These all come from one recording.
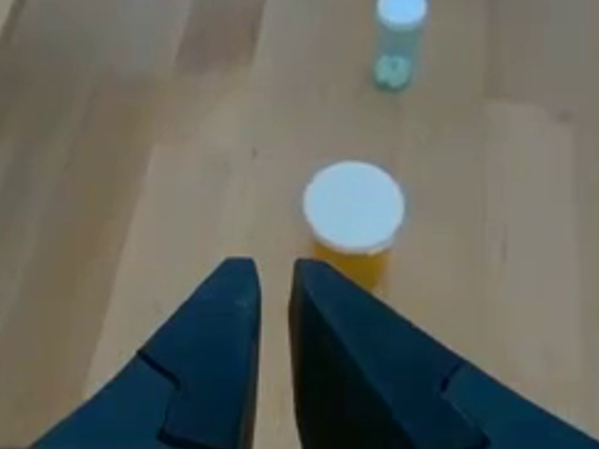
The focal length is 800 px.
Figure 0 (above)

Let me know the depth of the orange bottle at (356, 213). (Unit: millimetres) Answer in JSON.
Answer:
{"answer_mm": 368}
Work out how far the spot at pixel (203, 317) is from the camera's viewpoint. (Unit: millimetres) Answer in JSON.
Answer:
{"answer_mm": 84}
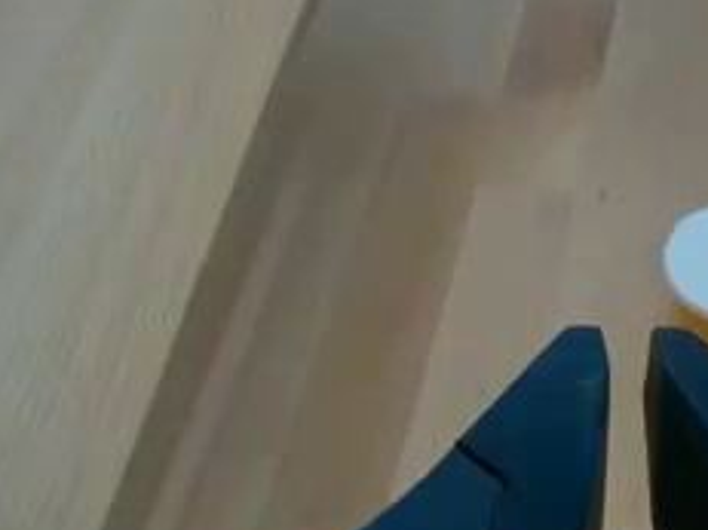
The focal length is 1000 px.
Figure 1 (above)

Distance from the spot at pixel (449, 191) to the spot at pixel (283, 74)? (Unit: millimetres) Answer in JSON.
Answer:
{"answer_mm": 153}
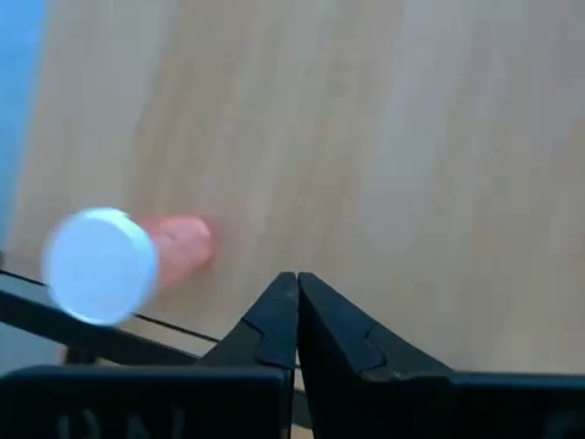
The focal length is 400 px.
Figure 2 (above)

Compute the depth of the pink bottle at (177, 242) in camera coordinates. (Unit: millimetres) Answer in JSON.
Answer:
{"answer_mm": 129}
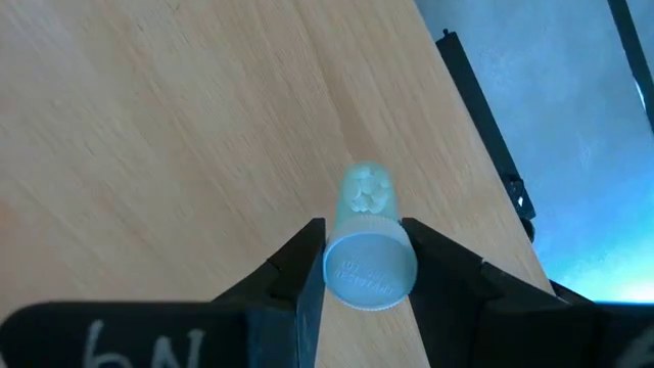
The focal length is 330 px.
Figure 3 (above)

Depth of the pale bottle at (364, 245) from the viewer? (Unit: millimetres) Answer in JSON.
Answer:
{"answer_mm": 85}
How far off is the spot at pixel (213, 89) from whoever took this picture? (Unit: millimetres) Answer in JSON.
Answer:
{"answer_mm": 140}
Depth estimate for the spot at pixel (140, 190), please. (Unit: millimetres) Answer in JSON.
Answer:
{"answer_mm": 142}
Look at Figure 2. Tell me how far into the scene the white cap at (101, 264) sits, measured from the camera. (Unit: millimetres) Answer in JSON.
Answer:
{"answer_mm": 90}
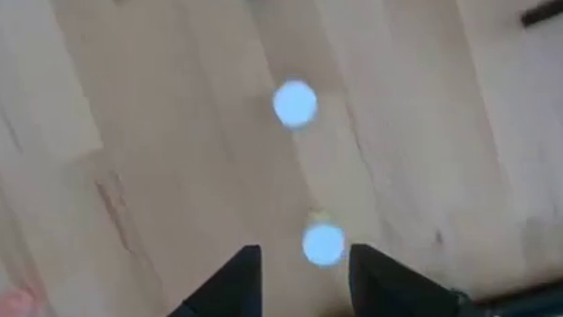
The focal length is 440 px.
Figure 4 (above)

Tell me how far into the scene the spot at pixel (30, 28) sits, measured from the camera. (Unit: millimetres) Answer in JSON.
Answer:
{"answer_mm": 338}
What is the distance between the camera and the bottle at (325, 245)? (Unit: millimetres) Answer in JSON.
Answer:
{"answer_mm": 281}
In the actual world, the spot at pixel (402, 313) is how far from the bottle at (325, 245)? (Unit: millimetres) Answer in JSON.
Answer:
{"answer_mm": 209}
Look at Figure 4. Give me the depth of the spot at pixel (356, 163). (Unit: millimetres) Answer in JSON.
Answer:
{"answer_mm": 340}
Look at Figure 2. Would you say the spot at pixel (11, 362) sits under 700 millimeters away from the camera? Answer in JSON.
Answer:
{"answer": false}
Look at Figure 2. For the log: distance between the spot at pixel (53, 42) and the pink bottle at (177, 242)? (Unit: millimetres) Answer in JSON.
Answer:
{"answer_mm": 96}
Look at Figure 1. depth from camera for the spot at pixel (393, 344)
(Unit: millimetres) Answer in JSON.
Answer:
{"answer_mm": 437}
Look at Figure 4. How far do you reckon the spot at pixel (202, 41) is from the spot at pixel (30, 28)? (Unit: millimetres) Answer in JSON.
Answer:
{"answer_mm": 135}
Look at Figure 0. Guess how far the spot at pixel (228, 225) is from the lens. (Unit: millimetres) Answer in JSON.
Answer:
{"answer_mm": 438}
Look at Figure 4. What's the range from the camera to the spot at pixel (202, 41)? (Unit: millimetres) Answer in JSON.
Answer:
{"answer_mm": 337}
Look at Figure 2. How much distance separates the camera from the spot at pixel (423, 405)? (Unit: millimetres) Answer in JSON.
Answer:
{"answer_mm": 41}
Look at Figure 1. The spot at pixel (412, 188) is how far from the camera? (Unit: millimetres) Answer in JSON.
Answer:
{"answer_mm": 476}
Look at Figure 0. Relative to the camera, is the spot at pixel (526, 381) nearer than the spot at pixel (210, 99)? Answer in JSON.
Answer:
{"answer": true}
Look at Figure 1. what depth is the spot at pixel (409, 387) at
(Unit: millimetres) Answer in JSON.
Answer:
{"answer_mm": 425}
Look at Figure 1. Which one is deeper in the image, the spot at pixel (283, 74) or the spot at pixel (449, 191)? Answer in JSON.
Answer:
{"answer": "spot at pixel (449, 191)"}
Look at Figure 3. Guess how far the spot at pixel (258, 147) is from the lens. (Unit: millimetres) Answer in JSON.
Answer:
{"answer_mm": 146}
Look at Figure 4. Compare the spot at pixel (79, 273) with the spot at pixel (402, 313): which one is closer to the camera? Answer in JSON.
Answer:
{"answer": "spot at pixel (402, 313)"}
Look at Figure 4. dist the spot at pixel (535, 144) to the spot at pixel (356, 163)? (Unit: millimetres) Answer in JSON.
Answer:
{"answer_mm": 131}
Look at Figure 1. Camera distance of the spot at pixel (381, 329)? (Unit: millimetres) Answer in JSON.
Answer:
{"answer_mm": 442}
